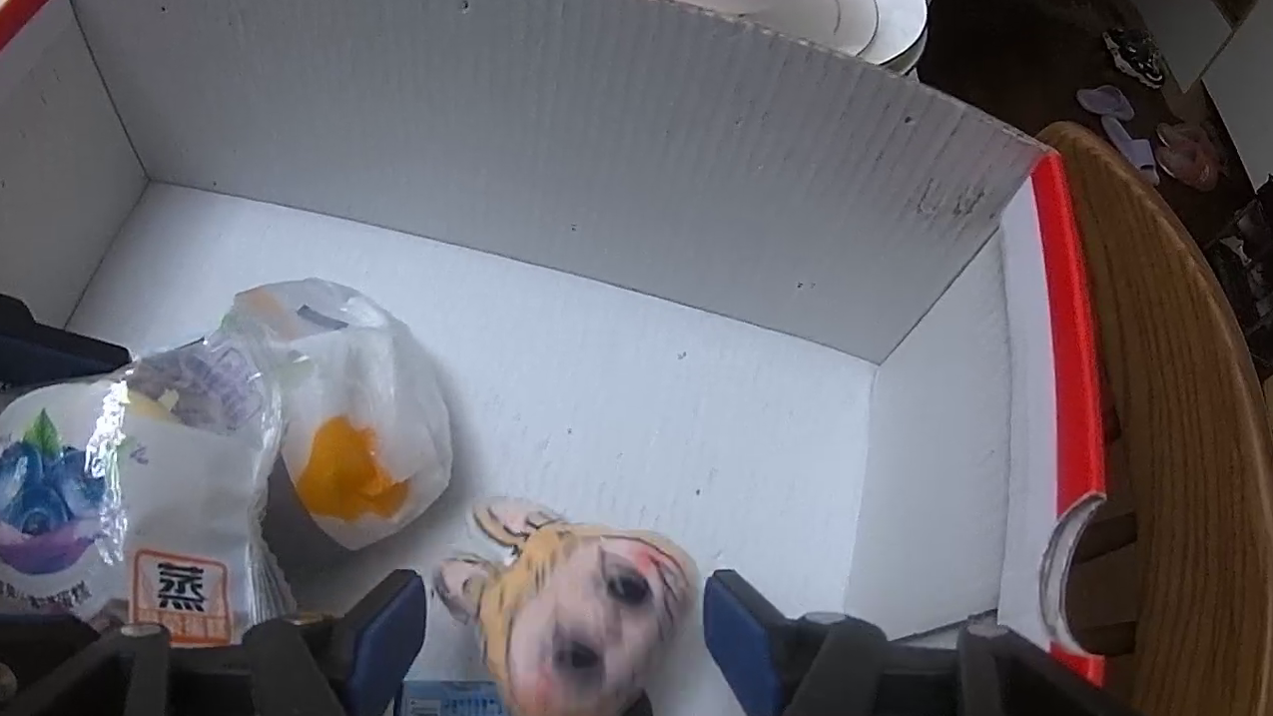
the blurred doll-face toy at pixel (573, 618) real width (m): 0.05
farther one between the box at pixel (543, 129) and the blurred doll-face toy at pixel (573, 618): box
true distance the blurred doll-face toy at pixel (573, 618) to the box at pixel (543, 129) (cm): 12
